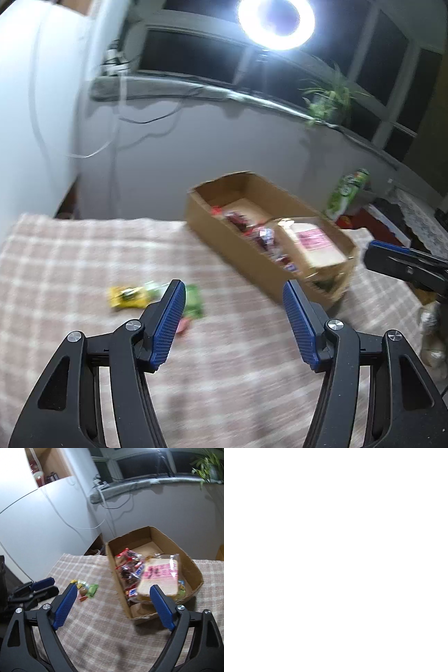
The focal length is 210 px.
Query: Does the point at (214,195) or the point at (303,232) sit farther from the camera?
Result: The point at (214,195).
Query: What is the distance between the camera and the green carton at (345,192)? Roughly is fine.
Result: 88 cm.
Query: Tell me the distance between the checked cloth at (66,261) and the bagged bread loaf at (314,244). Roughly is fine.
Result: 34 cm.
Query: Report the depth difference of the cardboard box at (238,248) with respect to the point at (126,299). Roughly is fine.
Result: 6 cm.
